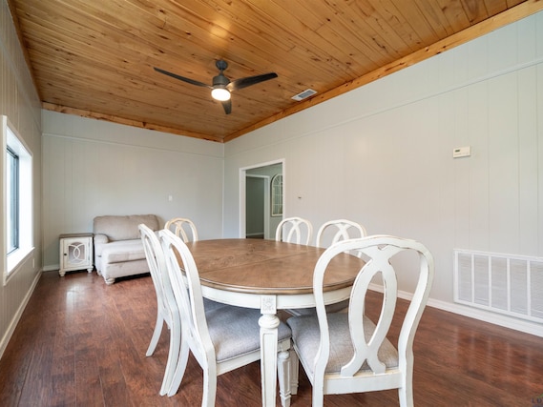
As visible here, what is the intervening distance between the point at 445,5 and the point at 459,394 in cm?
280

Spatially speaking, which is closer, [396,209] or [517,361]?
[517,361]

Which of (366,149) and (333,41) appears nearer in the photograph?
(333,41)

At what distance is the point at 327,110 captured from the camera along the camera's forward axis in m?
3.65

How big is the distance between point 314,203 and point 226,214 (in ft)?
8.53

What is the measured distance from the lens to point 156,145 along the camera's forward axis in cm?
506

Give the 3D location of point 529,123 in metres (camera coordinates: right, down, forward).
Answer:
(2.09, -0.65, 2.10)

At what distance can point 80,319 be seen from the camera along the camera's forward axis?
2359mm

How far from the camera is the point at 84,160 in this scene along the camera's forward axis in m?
4.33

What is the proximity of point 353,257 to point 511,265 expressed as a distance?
4.97 feet

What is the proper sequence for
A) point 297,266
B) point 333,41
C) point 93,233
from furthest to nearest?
point 93,233, point 333,41, point 297,266

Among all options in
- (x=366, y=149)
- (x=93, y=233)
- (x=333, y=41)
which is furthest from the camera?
(x=93, y=233)

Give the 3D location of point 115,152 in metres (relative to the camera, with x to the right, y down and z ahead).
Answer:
(-2.81, -0.93, 4.62)

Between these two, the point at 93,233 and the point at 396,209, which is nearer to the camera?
the point at 396,209

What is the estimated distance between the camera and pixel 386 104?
2990 millimetres

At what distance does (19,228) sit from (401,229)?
4.28 m

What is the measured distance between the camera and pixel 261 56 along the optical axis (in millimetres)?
2753

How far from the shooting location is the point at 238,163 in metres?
5.53

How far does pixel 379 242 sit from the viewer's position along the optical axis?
97 centimetres

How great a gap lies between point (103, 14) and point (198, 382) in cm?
289

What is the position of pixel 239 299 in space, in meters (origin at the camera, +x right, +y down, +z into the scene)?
(-0.15, 0.44, 1.19)

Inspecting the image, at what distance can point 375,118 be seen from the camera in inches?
122

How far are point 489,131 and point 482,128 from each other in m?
0.06
